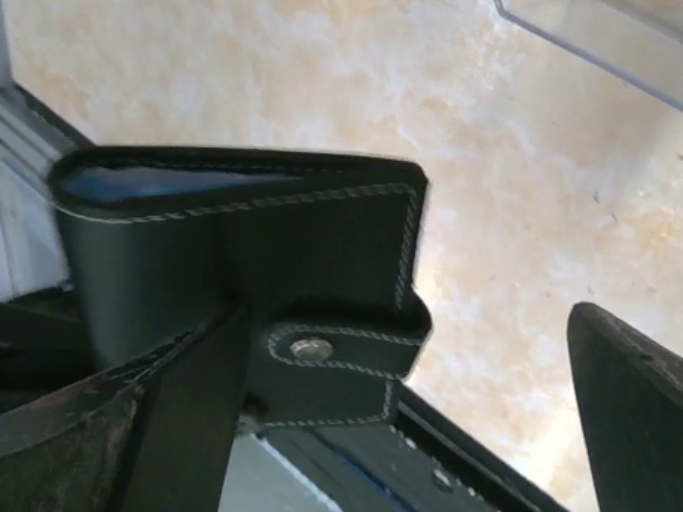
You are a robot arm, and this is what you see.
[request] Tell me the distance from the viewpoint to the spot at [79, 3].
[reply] roughly 48.6 cm
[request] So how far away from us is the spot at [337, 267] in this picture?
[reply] roughly 14.9 cm
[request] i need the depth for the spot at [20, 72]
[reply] roughly 59.7 cm
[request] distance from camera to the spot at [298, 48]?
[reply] roughly 35.3 cm
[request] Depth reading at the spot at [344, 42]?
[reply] roughly 32.8 cm
